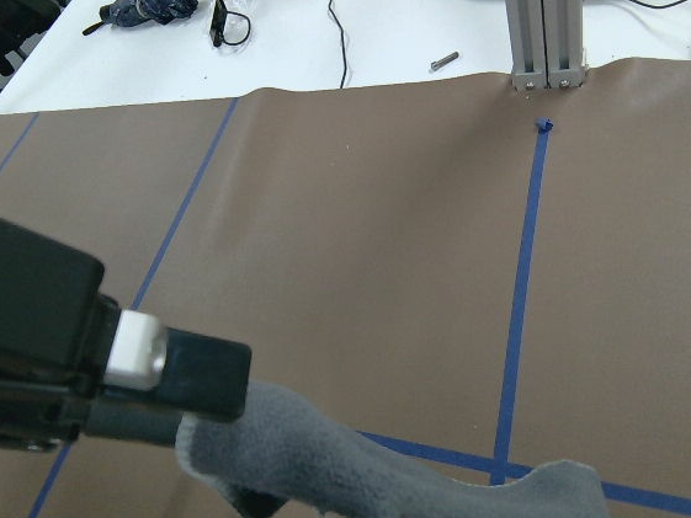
Query: nearer the camera? pixel (638, 251) or pixel (272, 437)
Result: Pixel (272, 437)
Query: Is pixel (598, 85) nearer to the point the photo was taken from than pixel (494, 500)? (yes/no)
Result: No
Query: Given pixel (689, 119) and pixel (120, 225), return the one closer to the camera.
Result: Pixel (689, 119)
Query: How far is pixel (655, 105) from me, looking through this camera?
Result: 52.4 centimetres
Query: Estimate the distance that separates pixel (655, 105) and pixel (120, 225).
Result: 60.0 centimetres
Query: For the log: distance between pixel (272, 437) and pixel (689, 119)?
Result: 49.5 centimetres
